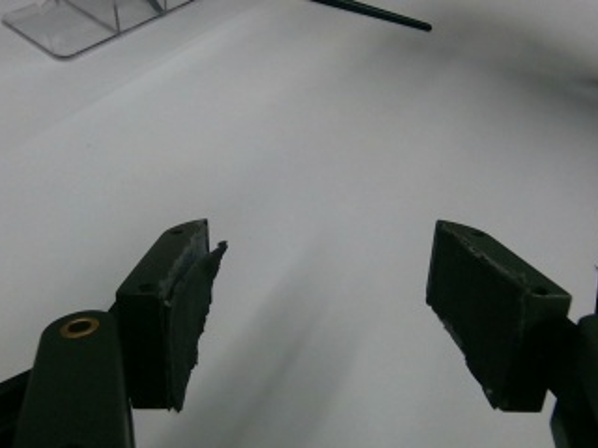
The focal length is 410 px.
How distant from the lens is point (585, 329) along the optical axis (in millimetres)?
67

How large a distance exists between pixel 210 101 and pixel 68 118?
78mm

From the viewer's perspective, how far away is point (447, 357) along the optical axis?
0.596ft

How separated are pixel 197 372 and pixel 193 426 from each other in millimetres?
19

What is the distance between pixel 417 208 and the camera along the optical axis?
0.750ft

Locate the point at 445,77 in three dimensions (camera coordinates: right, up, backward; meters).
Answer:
(0.110, 0.111, -0.309)

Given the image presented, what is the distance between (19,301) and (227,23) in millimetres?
229

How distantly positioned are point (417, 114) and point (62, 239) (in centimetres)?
22.5

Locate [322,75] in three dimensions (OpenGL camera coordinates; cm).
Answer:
(1.6, 10.2, -27.8)

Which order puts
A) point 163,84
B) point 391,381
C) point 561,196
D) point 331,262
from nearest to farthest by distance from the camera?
1. point 391,381
2. point 331,262
3. point 163,84
4. point 561,196

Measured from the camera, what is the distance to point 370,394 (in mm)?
165

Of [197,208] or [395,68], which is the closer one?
[197,208]

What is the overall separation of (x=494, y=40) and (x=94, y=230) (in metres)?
0.359

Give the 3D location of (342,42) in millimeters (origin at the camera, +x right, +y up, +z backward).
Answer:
(33, 138, -307)

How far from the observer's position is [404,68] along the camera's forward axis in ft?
0.999

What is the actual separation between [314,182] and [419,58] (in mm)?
165

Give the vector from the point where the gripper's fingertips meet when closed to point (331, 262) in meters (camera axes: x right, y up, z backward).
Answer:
(0.010, -0.011, -0.083)

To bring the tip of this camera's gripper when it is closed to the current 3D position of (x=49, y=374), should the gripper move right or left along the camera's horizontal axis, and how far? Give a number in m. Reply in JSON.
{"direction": "left", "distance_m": 0.041}

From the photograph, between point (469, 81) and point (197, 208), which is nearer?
point (197, 208)

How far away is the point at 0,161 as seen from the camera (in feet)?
0.614

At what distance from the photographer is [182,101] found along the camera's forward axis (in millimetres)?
235

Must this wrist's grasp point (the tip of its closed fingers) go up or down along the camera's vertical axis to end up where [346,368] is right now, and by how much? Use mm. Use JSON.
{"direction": "down", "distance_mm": 53}

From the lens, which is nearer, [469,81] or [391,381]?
[391,381]

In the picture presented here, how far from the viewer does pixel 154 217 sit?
0.619 feet

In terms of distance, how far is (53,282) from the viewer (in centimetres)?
16.1

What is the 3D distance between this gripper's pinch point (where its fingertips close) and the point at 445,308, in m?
0.036

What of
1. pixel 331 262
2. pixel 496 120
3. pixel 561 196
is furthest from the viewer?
pixel 496 120
